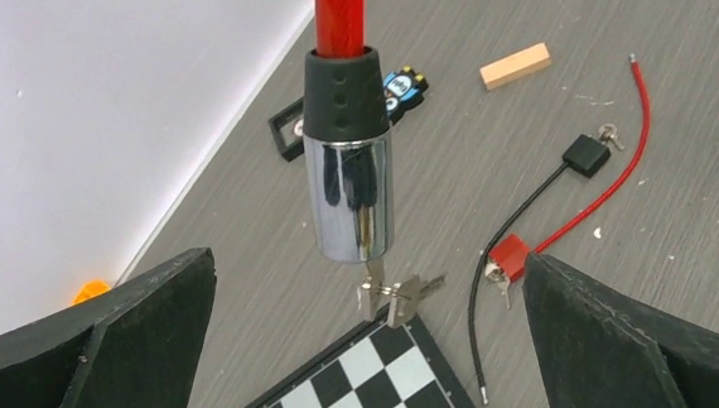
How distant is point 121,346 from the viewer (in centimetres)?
9.6

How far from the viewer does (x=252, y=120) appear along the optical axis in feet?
2.530

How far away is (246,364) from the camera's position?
59.2cm

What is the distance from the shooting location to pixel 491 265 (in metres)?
0.515

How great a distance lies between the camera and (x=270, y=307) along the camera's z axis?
24.11 inches

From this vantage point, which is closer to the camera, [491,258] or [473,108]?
[491,258]

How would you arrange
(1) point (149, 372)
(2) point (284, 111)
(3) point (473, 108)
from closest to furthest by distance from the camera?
(1) point (149, 372)
(3) point (473, 108)
(2) point (284, 111)

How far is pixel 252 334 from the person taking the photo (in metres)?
0.606

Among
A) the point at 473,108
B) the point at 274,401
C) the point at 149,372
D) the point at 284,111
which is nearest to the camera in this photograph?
the point at 149,372

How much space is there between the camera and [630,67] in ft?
1.795

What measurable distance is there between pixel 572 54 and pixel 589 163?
0.152 meters

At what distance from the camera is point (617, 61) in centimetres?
55.7

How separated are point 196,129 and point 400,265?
0.382 m

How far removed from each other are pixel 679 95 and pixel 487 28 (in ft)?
0.778

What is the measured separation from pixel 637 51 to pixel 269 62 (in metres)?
0.498

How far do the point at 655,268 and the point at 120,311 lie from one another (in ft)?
1.515

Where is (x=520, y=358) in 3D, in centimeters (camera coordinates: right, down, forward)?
(13.9, 13.3, 46.9)

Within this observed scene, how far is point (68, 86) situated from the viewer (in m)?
0.633

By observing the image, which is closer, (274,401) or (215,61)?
(274,401)

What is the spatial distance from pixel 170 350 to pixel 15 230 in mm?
638

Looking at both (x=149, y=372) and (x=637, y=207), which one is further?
(x=637, y=207)

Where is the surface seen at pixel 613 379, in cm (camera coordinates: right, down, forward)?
(4.4, 3.0, 9.2)

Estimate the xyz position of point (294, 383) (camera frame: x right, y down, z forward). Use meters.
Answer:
(-0.063, 0.174, 0.535)
